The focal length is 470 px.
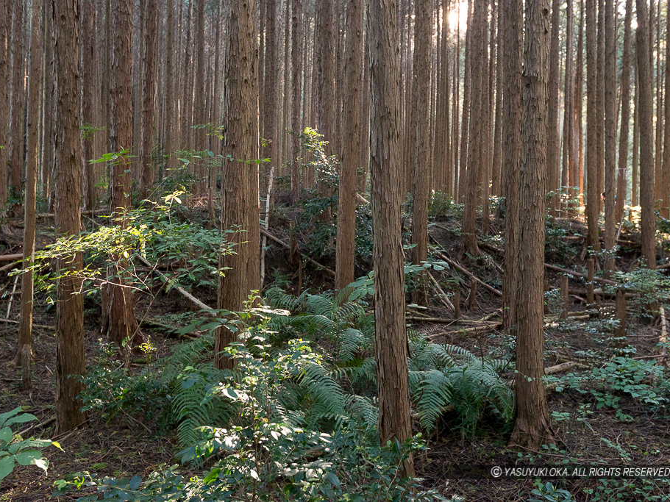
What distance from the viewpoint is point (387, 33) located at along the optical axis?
135 inches

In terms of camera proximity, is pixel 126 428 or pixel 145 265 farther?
pixel 145 265

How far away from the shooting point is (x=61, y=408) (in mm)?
4855

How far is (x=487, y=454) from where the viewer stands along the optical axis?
4.41m

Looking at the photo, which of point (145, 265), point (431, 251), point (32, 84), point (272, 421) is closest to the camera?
point (272, 421)

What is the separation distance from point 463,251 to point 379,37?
9.79m

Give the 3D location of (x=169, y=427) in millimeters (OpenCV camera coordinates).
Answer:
(-1692, 1806, 4843)

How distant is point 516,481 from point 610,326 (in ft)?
14.1

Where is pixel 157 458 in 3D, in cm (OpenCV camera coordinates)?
(-164, 192, 439)

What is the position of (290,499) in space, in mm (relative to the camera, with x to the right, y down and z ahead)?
(-308, 1712, 3247)

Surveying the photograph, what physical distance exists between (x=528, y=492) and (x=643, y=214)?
8832 mm

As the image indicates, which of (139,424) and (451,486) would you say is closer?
(451,486)

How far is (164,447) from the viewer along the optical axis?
4537mm

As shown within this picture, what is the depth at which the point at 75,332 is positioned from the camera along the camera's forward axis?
4810 mm

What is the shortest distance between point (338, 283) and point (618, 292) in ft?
14.5

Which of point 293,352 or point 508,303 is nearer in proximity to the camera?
point 293,352

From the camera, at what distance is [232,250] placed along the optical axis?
4805 mm

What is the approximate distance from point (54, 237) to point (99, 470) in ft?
21.2

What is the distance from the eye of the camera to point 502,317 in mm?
8315

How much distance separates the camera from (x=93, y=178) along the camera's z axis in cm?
1133

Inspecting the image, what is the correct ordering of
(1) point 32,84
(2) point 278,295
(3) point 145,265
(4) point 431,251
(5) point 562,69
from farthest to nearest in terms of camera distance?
(5) point 562,69
(4) point 431,251
(3) point 145,265
(2) point 278,295
(1) point 32,84

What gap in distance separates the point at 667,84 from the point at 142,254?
47.3ft

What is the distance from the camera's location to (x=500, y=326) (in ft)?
26.5
